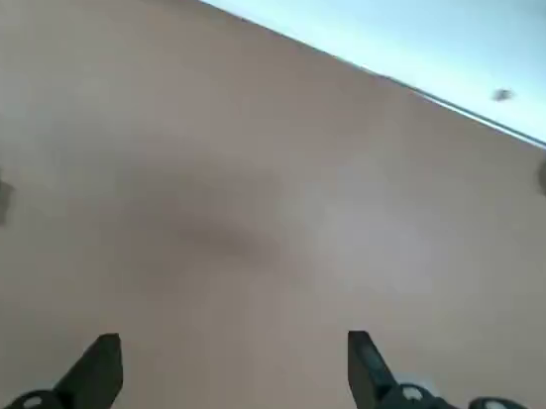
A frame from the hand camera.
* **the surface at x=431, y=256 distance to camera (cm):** 37
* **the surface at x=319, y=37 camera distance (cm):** 37
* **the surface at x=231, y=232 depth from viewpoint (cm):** 37
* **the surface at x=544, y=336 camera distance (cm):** 37
